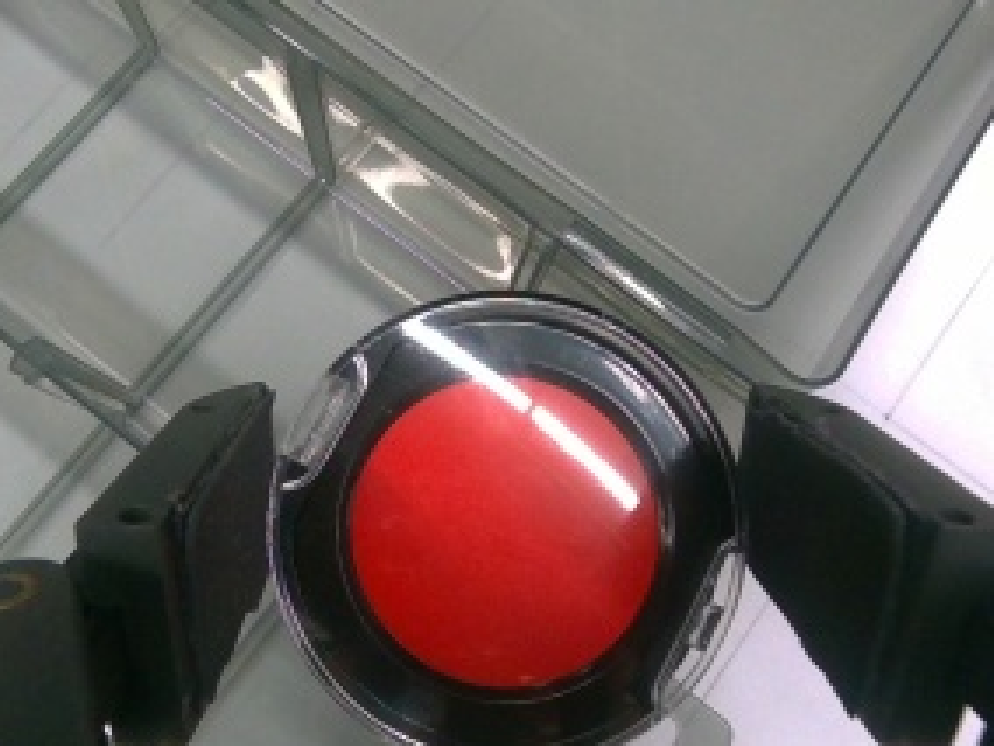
<question>Is the 63 millimetres finger gap too small to fit the red disc? True or false?</question>
<answer>false</answer>
<question>Across the image, toward the lid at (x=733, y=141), which way does the red disc need to go? Left or right?</question>
<answer>right</answer>
<question>To bring the red disc over to the lid, does the robot need to move it down or up in the image?</question>
<answer>up</answer>
<question>The lid doesn't move, so does the red disc have to travel farther from the camera or closer to the camera to get to it?</question>
<answer>farther</answer>
